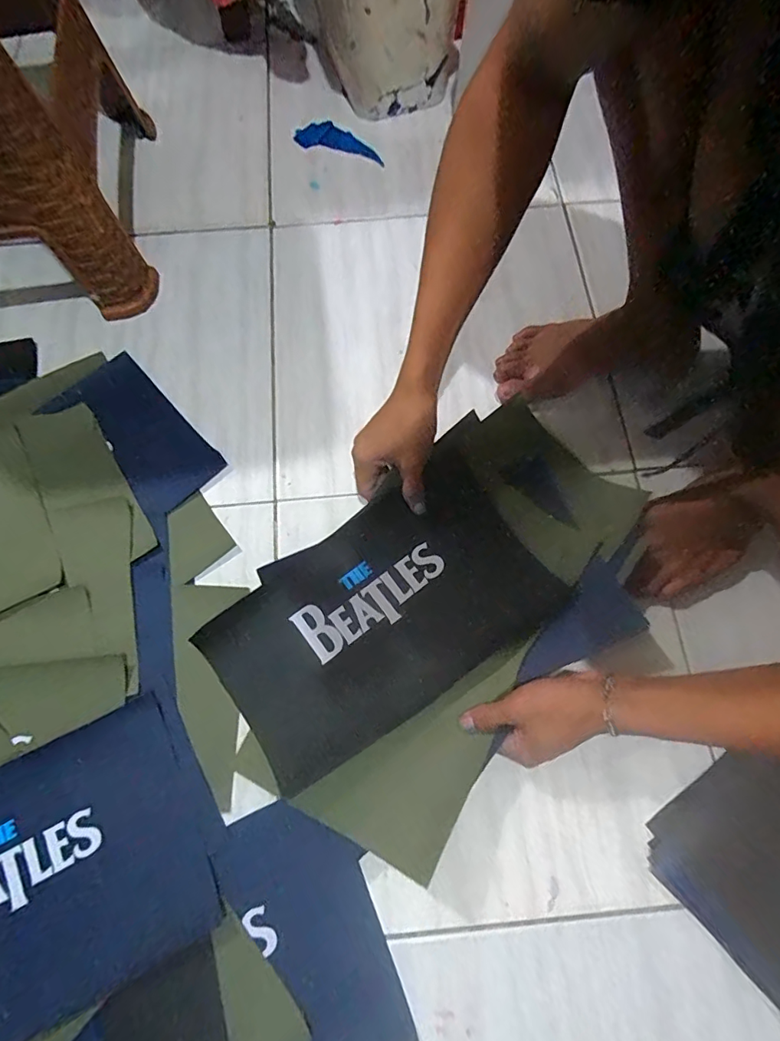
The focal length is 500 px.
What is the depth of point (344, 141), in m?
0.716
